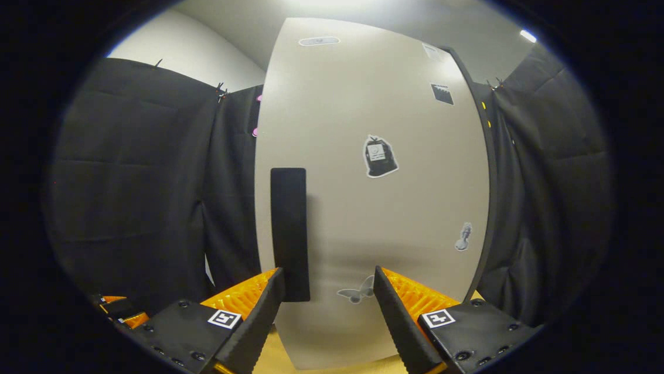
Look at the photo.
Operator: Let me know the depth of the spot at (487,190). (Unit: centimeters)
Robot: 20.5 cm
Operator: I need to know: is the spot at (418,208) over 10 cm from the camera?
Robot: yes
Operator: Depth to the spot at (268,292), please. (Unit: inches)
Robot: 3.9 in
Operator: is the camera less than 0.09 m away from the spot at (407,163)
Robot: no
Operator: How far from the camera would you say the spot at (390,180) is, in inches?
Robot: 7.8 in
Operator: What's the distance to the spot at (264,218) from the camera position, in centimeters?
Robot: 18.4 cm
